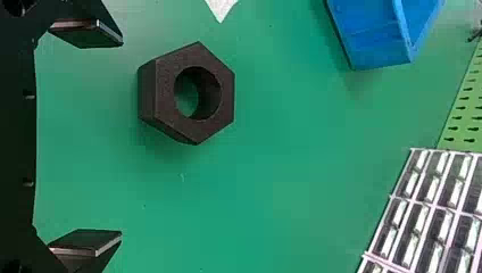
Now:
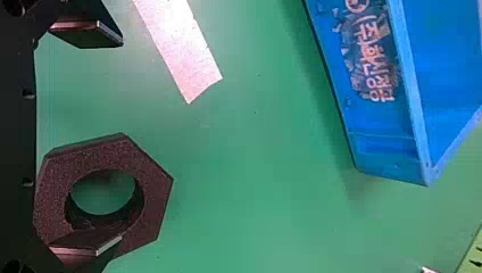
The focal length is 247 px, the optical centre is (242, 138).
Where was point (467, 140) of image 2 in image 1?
[433, 37]
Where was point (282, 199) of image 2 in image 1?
[301, 98]
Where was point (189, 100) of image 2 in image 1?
[220, 19]
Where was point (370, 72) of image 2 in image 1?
out of view
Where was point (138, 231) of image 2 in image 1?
[221, 113]
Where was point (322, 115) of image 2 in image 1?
[318, 24]
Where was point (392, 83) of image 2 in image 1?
out of view
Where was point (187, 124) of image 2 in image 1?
[223, 40]
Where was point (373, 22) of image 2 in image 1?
out of view
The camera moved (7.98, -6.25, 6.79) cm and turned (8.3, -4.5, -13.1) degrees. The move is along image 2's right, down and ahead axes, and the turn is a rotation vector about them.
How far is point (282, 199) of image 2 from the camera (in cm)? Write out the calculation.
Same point in image 1: (301, 98)
Lens distortion: small
Without the rotation = (301, 98) rotated by (-8.3, 4.5, 13.1) degrees = (325, 150)
Shift in y = 150 − 199 = -49 px
Pixels from centre = 150 − 138 = 12 px
Depth = (focal length × move down − pixels from centre × move ahead) / shift = (247 × (-6.25) − 12 × 6.79) / (-49) = (-1543.75 − 81.48) / (-49) = -1625.23 / (-49) = 33.2 cm
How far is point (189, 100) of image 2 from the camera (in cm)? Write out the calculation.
Same point in image 1: (220, 19)
Lens distortion: small
Without the rotation = (220, 19) rotated by (-8.3, 4.5, 13.1) degrees = (262, 61)
Shift in x = 262 − 189 = 73 px
Pixels from centre = 262 − 242 = 20 px
Depth = (focal length × move right − pixels from centre × move ahead) / shift = (247 × 7.98 − 20 × 6.79) / 73 = (1971.06 − 135.8) / 73 = 1835.26 / 73 = 25.1 cm
